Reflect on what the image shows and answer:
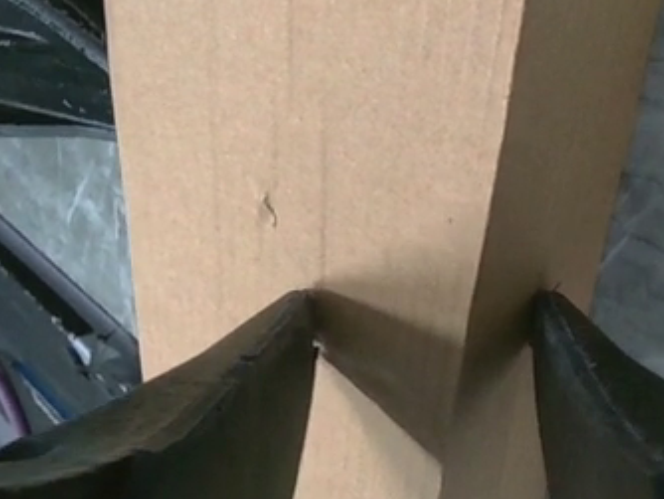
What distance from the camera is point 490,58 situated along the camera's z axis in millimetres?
99

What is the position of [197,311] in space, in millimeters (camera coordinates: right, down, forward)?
(-29, 13, 177)

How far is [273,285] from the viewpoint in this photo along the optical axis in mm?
154

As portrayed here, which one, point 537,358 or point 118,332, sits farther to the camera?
point 118,332

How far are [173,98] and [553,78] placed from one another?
7.8 centimetres

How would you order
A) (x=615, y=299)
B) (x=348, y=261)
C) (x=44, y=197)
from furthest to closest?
(x=44, y=197), (x=615, y=299), (x=348, y=261)

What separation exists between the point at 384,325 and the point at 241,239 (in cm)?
3.7

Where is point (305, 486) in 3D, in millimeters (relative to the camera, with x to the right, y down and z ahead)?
(-5, 50, 171)

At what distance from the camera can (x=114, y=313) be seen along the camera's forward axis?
34.7cm

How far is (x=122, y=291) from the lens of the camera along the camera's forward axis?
1.095 ft

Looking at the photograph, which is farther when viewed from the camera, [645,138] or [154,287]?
[154,287]

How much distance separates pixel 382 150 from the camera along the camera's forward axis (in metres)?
0.119

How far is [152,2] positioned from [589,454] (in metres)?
0.111

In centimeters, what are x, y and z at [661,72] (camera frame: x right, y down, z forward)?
(5.8, -3.1, 13.1)

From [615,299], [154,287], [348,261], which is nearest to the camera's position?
[348,261]

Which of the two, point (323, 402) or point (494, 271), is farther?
point (323, 402)

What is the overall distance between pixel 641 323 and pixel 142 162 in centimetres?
10.9

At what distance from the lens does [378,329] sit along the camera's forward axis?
13.6 cm

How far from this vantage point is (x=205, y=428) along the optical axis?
0.088 m

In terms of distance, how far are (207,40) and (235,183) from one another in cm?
2.7

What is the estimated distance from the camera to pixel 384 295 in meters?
0.131

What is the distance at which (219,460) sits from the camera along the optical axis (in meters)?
0.093
